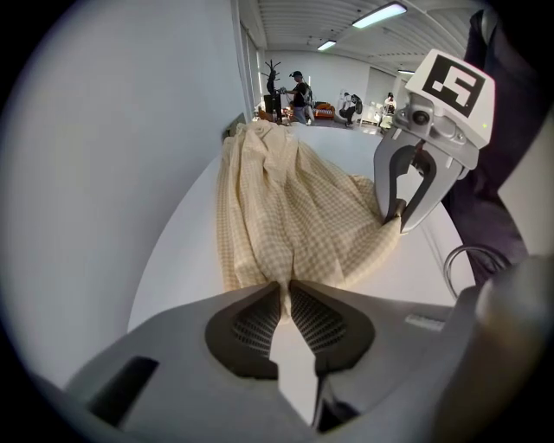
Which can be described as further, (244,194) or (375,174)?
(244,194)

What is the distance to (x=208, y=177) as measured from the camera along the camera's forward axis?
0.937 ft

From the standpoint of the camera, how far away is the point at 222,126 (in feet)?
2.12

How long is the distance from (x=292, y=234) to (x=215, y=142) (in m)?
0.70

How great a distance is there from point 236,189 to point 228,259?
0.351 ft

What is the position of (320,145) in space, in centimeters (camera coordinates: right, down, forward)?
(12.1, -22.3, 35.1)

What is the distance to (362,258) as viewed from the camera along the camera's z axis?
0.13 metres

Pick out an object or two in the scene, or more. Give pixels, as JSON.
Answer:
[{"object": "leg hem", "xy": [281, 290]}]

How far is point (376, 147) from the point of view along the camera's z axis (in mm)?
343

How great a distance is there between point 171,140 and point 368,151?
59.8 centimetres

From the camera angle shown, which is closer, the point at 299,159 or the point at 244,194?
the point at 244,194

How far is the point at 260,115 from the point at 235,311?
2.67 metres

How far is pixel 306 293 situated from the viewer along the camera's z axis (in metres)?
0.09

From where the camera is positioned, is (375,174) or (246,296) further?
(375,174)

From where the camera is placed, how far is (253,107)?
2262 millimetres

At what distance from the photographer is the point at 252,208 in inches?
6.30

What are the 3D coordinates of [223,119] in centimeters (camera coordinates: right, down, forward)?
(-34.4, -61.5, 64.8)

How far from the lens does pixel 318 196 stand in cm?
17.9
